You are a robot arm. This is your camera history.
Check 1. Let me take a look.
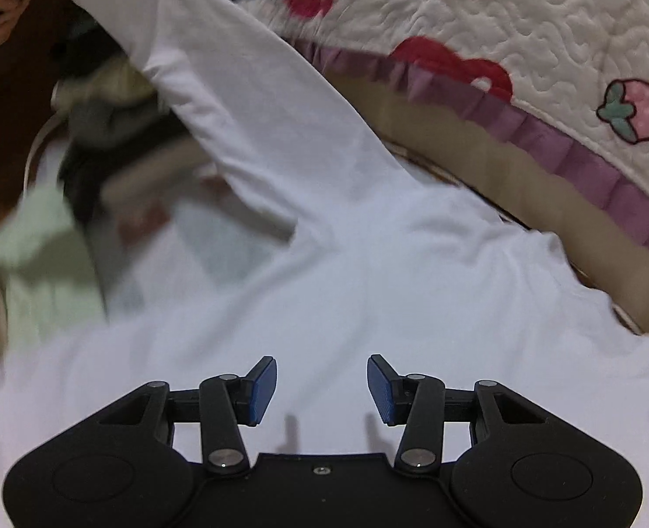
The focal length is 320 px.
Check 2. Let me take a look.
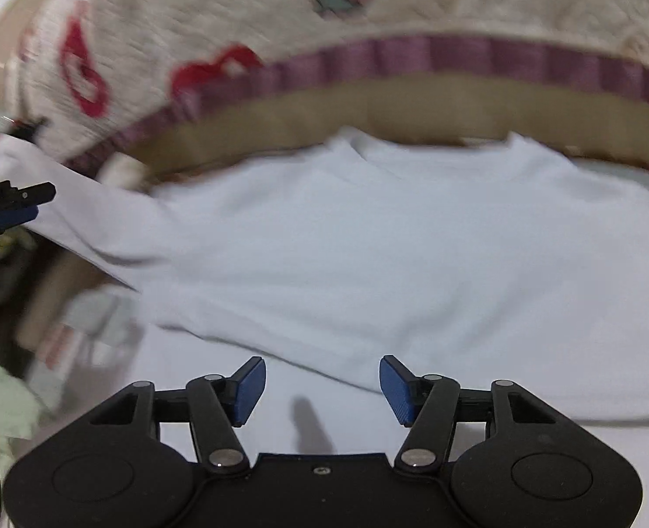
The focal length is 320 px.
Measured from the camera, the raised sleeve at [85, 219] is 33.2 cm away.
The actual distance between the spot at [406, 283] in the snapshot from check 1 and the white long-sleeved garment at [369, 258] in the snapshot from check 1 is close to 4.0 cm.
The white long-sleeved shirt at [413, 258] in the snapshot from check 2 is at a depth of 22.5 cm.
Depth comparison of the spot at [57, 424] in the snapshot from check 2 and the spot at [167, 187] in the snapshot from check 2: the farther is the spot at [167, 187] in the snapshot from check 2.
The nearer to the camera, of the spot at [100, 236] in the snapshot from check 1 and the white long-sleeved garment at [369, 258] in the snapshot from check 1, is the white long-sleeved garment at [369, 258] in the snapshot from check 1.
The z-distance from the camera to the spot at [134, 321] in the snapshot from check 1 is 26.7 cm.
